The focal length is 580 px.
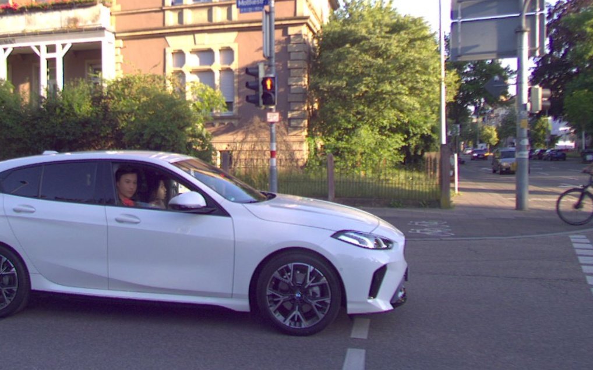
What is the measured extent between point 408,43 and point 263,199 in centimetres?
1656

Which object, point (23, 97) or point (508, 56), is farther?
point (23, 97)

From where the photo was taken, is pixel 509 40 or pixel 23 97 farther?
pixel 23 97

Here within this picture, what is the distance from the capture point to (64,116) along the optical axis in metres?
17.3

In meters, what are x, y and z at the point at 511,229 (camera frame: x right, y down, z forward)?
(3.91, 0.78, 11.60)

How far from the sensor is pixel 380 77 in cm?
1831

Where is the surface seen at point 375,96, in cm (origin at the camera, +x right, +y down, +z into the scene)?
(281, -320, 2192)

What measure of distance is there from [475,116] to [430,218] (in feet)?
181

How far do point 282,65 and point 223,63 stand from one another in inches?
86.8

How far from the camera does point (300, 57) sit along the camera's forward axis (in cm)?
1993

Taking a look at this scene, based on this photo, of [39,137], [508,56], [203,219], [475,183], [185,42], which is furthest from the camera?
[475,183]

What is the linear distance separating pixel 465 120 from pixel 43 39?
4812 centimetres

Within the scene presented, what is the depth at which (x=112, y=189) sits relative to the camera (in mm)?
5179

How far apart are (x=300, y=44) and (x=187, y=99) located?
186 inches

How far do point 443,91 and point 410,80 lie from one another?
44.6 inches

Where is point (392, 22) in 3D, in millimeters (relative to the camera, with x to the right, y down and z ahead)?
(2940, -4951, 18610)

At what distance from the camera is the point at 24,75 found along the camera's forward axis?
915 inches

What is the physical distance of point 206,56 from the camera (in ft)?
67.9

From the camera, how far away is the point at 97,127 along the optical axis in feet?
57.2

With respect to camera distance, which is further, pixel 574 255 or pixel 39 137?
pixel 39 137

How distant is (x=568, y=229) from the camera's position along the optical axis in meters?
11.7

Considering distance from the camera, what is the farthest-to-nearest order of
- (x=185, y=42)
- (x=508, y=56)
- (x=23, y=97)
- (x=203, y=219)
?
1. (x=185, y=42)
2. (x=23, y=97)
3. (x=508, y=56)
4. (x=203, y=219)

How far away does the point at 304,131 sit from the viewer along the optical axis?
66.2 feet
